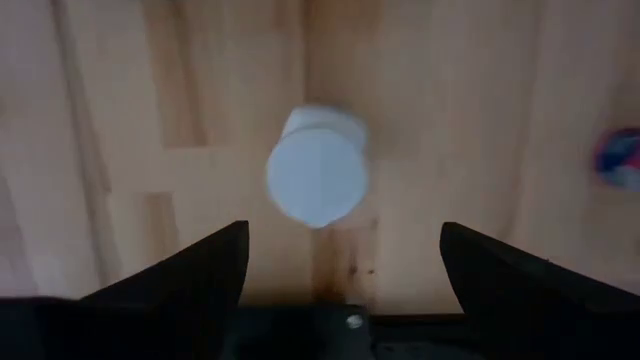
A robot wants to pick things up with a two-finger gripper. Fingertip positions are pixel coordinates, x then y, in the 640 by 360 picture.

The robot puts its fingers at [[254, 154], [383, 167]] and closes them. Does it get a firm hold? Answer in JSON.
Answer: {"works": true}

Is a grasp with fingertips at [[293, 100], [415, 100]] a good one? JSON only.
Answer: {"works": false, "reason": "slips"}

